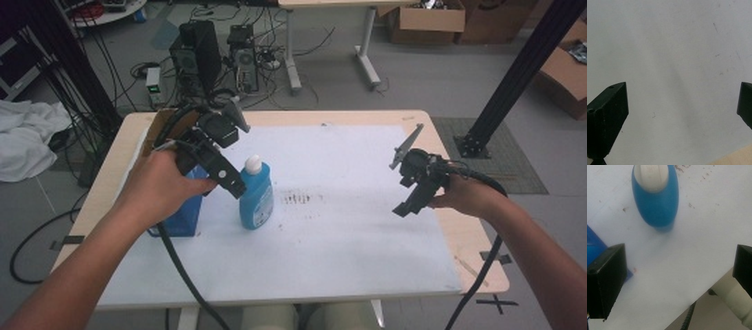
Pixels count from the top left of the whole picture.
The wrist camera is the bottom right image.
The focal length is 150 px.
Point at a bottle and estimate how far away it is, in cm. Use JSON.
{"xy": [655, 196], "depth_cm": 15.1}
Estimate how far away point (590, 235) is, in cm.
30.3
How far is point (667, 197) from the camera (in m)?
0.157
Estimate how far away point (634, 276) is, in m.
0.337
